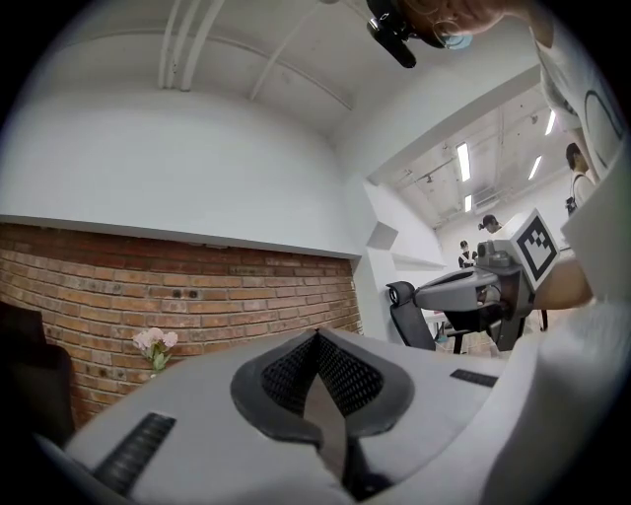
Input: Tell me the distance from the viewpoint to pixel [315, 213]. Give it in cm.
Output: 101.6 centimetres
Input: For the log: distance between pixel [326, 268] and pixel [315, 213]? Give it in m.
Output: 0.404 metres
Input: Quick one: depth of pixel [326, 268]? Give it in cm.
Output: 107.3 centimetres
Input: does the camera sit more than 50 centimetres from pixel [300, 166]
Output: Yes
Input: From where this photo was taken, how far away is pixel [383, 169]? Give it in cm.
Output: 121.2 centimetres
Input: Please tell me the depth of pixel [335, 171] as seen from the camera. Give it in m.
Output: 1.469 metres
